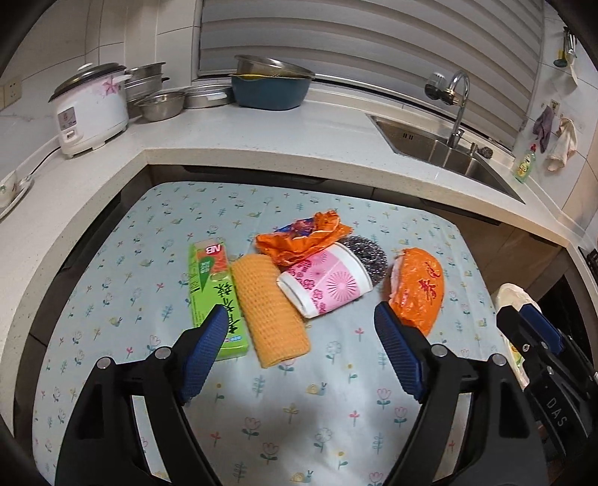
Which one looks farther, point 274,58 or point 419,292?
point 274,58

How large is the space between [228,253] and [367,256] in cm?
18.5

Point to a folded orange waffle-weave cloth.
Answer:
(271, 312)

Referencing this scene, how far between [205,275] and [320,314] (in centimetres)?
14.3

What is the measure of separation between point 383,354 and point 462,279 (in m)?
0.212

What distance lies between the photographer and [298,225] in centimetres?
33.0

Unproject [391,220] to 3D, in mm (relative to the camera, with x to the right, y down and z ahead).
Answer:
(171, -42, 403)

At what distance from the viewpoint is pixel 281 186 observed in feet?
1.461

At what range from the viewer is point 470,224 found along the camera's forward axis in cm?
48.1

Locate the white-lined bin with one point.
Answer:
(512,299)

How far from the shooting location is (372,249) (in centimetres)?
28.6

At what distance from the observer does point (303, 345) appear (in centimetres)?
21.8

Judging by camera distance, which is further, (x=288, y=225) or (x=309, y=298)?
(x=288, y=225)

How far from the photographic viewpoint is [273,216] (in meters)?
0.373

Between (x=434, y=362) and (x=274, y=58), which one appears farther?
(x=274, y=58)

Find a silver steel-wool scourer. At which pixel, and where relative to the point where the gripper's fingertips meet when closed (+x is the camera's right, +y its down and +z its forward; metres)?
(368, 258), offset (0.085, -0.015, 0.144)

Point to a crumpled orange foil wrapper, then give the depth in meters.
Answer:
(303,241), 0.276 meters

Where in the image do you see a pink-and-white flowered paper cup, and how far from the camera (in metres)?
(329, 282), 0.249 metres

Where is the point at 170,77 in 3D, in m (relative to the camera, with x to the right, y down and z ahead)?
(-0.569, -0.729, 0.697)

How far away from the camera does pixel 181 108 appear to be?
566 mm

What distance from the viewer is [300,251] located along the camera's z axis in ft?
0.890

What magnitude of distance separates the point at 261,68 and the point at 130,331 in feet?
2.225

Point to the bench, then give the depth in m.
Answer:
[262, 419], 0.167 m
